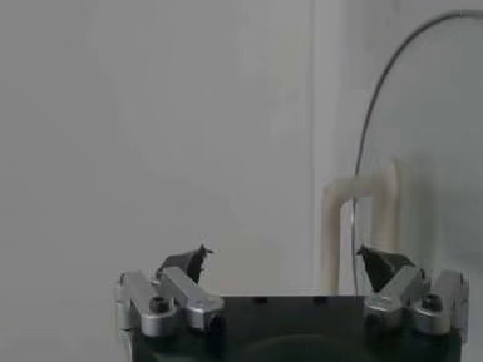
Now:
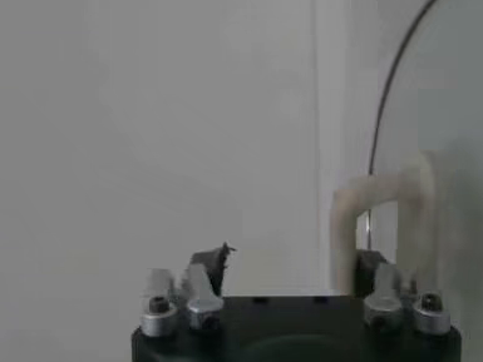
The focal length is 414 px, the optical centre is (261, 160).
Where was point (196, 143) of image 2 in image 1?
[204, 150]
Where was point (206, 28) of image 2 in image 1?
[217, 48]
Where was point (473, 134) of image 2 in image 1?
[432, 149]
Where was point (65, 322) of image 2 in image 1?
[80, 307]
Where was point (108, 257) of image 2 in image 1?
[121, 250]
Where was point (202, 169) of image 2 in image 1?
[209, 174]
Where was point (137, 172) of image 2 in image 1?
[150, 174]
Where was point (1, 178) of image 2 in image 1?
[28, 175]
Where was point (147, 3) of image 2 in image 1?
[165, 24]
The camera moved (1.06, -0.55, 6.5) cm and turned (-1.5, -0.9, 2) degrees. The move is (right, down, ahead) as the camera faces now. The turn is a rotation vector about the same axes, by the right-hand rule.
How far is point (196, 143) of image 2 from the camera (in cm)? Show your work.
Match in image 1: (204, 150)
Lens distortion: small
Corrected for the turn = (204, 150) rotated by (1.5, 0.9, -2) degrees = (210, 141)
Parallax in x = 210 - 196 = 14 px
Pixels from centre = 210 - 261 = -51 px
Depth = (focal length * move right - pixels from centre * move ahead) / parallax = (414 * 1.06 - (-51) * 6.5) / 14 = (438.84 - (-331.5)) / 14 = 770.34 / 14 = 55.0 cm
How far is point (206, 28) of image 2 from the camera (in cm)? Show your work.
Match in image 1: (217, 48)
Lens distortion: small
Corrected for the turn = (217, 48) rotated by (1.5, 0.9, -2) degrees = (219, 38)
Parallax in x = 219 - 206 = 13 px
Pixels from centre = 219 - 261 = -42 px
Depth = (focal length * move right - pixels from centre * move ahead) / parallax = (414 * 1.06 - (-42) * 6.5) / 13 = (438.84 - (-273)) / 13 = 711.84 / 13 = 54.8 cm
